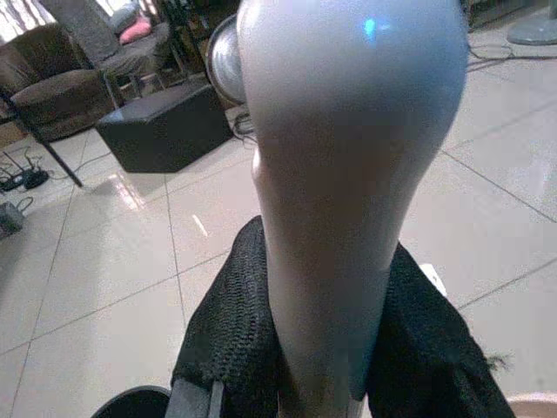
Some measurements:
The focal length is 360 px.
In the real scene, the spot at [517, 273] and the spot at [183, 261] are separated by one thousand ten millimetres, point to point.
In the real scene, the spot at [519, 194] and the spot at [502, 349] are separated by four hundred ninety-eight millimetres, point to point.
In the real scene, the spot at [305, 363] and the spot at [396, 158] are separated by thirty-eight millimetres, point to point.
